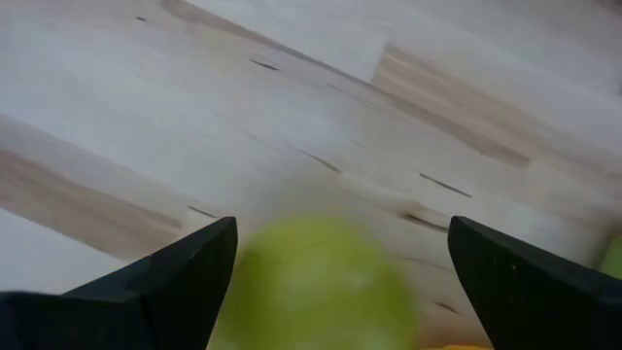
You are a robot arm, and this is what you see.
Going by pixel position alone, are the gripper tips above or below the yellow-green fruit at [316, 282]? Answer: Above.
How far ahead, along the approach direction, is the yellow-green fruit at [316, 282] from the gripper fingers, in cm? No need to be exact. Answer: 3cm.
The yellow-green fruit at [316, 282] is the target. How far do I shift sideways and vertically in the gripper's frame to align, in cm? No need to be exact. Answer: 1cm to the left, then 4cm down.
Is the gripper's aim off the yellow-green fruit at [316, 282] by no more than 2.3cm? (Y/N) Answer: N.
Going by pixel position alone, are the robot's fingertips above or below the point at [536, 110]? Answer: Below.
